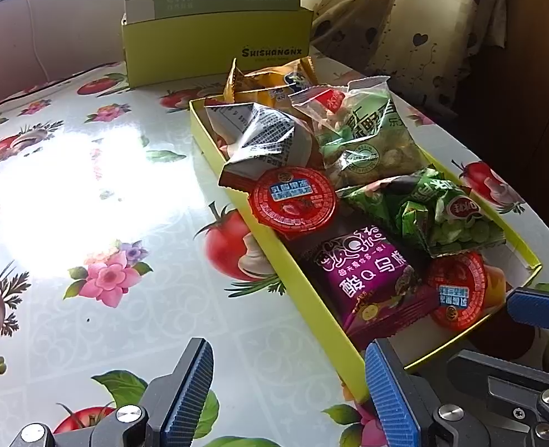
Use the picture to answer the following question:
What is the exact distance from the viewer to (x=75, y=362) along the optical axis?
0.499 feet

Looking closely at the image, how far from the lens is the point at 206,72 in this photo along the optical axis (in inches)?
18.08

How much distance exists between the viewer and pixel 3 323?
0.529 feet

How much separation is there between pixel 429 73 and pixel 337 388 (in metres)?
0.955

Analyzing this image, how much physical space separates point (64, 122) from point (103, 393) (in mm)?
351

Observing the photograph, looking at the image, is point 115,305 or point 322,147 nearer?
point 115,305

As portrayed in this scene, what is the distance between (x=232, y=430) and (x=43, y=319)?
0.433 feet

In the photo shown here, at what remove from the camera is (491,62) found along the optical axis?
782 mm

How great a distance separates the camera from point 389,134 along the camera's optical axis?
0.203 m

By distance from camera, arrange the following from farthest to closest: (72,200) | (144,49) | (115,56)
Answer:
(115,56) → (144,49) → (72,200)

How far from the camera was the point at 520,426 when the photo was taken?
0.129 metres

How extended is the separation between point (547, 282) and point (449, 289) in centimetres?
13.1

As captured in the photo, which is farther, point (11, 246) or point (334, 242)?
point (11, 246)

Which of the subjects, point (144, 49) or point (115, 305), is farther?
point (144, 49)

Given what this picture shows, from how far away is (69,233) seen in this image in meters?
0.221

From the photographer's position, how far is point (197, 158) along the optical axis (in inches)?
11.53

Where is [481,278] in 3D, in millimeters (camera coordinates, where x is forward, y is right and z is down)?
(151, 106, 26)

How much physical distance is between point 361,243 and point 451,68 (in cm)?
91.7

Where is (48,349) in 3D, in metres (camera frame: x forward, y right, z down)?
(0.155, -0.130, 0.067)

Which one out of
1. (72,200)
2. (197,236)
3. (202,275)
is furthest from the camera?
(72,200)

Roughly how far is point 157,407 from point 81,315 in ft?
0.419

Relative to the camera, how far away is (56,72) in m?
0.574

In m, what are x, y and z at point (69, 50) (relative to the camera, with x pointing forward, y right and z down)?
(0.563, -0.430, -0.376)
